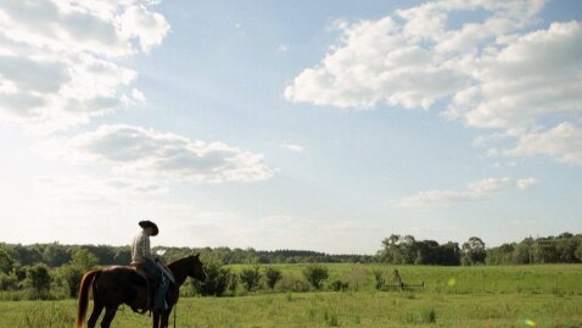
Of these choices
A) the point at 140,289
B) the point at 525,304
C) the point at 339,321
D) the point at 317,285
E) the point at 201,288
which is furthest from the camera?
the point at 317,285

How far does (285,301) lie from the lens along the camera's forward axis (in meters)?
33.9

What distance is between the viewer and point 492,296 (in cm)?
3888

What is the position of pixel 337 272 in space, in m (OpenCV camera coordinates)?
(7.35, 17.29, 76.88)

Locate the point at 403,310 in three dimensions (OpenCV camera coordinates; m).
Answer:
(6.47, 8.48, 28.20)

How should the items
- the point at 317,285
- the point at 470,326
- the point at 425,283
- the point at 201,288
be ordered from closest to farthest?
the point at 470,326 → the point at 201,288 → the point at 317,285 → the point at 425,283

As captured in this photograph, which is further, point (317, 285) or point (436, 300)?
point (317, 285)

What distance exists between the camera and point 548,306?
101ft

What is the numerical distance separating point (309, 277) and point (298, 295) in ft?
39.0

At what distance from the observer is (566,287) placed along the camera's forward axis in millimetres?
50965

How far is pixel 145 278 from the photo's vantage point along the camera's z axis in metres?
11.6

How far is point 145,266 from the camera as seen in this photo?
11703mm

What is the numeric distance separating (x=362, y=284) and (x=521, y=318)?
32045 millimetres

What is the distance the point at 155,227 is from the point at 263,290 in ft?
120

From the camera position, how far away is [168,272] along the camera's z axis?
40.4 feet

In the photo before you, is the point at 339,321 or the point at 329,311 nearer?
the point at 339,321

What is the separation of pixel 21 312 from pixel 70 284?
16.2 m

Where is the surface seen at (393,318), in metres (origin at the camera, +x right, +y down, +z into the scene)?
(4.95, 7.53, 23.61)

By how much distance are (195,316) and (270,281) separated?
2743cm

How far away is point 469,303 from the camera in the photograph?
3304cm

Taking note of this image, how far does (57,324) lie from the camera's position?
60.3 ft

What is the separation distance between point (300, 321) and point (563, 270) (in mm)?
76019

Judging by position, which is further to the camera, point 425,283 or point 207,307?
point 425,283
